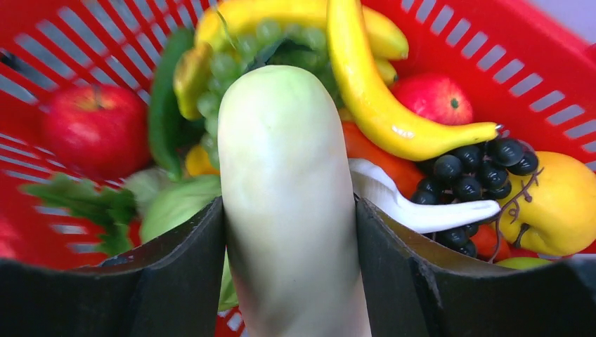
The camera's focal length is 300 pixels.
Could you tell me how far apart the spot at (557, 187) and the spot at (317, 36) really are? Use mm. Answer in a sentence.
The Euclidean distance from the spot at (557, 187) to the spot at (317, 36) measures 200 mm.
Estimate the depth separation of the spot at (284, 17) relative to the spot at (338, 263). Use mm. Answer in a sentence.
The depth of the spot at (284, 17) exceeds that of the spot at (338, 263) by 120 mm.
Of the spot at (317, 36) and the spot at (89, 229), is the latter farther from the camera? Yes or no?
No.
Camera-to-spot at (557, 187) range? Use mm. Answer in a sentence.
From the lens, the spot at (557, 187) is about 207 mm away.
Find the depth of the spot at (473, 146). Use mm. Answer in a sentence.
The distance from the camera to the spot at (473, 146) is 207 mm.
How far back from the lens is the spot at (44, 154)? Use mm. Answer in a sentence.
From where the picture was taken, the spot at (44, 154) is about 219 mm away.
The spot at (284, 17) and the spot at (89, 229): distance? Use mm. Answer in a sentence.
The spot at (284, 17) and the spot at (89, 229) sit about 207 mm from each other.
